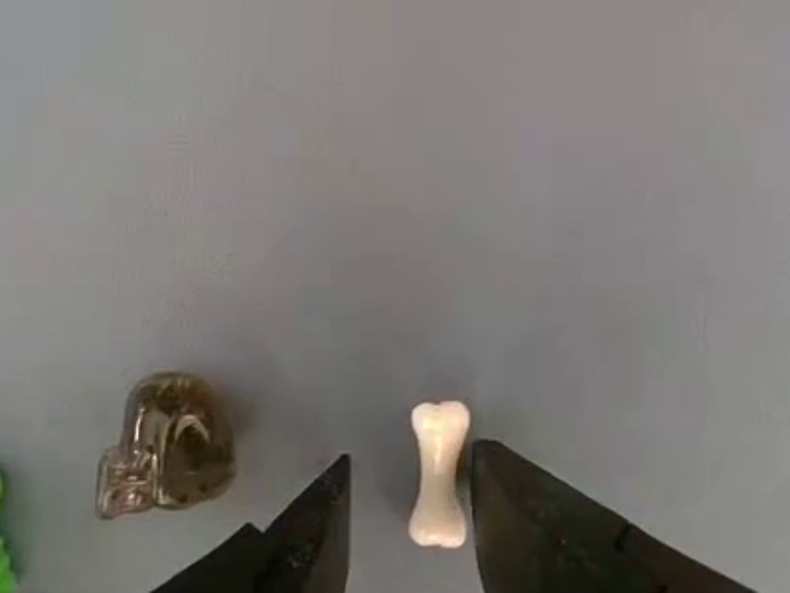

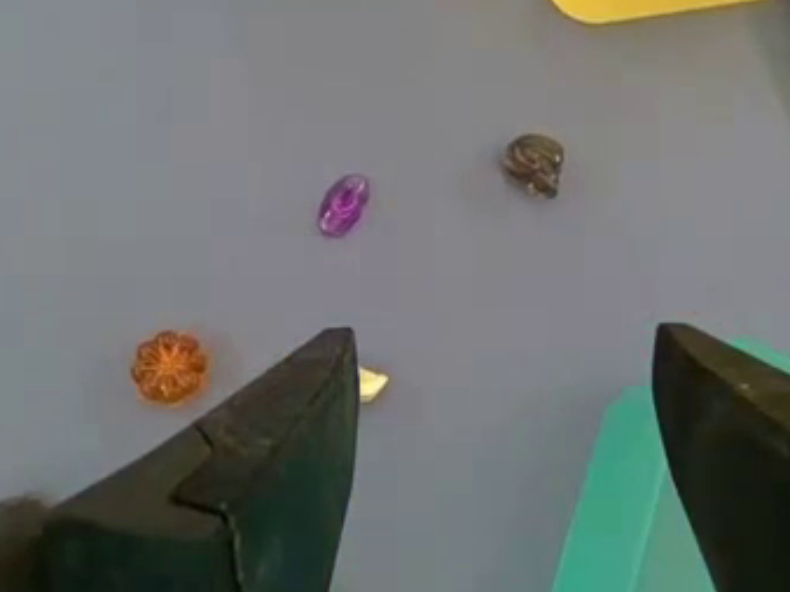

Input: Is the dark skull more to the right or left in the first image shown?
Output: Left.
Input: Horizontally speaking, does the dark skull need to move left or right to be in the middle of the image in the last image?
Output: Left.
